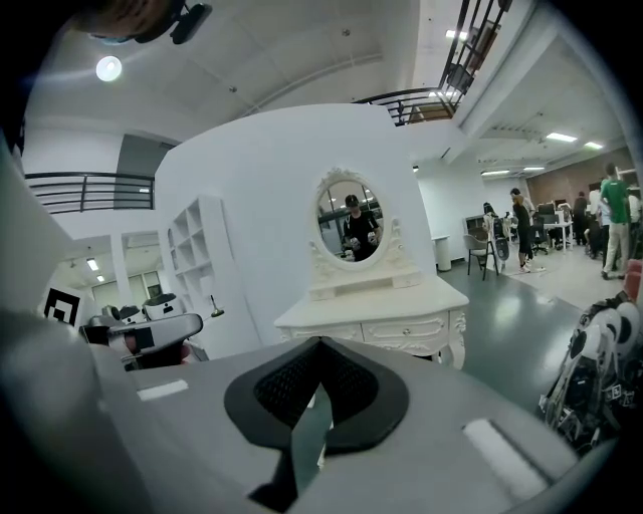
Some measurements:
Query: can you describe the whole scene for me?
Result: it's a large indoor space with white walls, a high ceiling and dark railings on an upper level. a white vanity with carved trim stands against a curved wall, with white shelves to its left. on the right, several people are standing around a work area with desks and chairs.
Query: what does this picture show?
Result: a fisheye view from a gripper in a bright white office-like space, with an ornate white dressing table ahead and people off to the right.
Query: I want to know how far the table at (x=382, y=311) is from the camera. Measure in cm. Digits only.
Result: 64.2
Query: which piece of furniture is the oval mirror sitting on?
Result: the white dressing table
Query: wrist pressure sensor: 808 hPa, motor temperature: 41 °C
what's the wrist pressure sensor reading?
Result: 808 hPa
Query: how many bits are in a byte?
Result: eight
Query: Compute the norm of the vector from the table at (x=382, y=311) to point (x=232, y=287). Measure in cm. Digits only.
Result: 131.3
